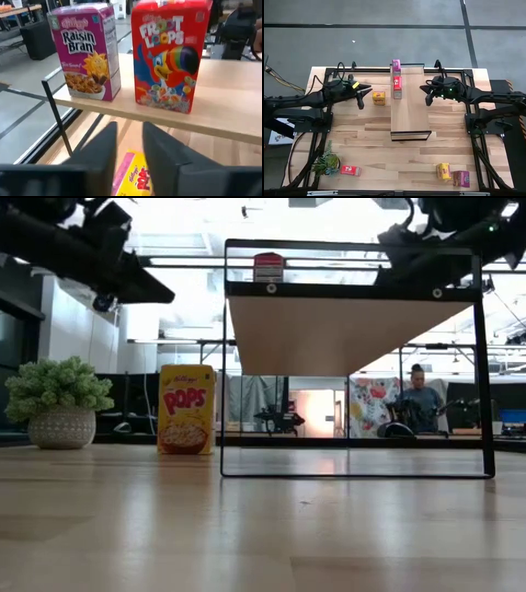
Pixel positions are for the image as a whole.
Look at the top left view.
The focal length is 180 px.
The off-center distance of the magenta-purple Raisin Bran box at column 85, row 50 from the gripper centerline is 48 millimeters left.
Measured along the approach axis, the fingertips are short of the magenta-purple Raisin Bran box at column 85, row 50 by 133 millimeters.
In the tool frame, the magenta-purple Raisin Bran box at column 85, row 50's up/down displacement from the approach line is 38 millimeters up.
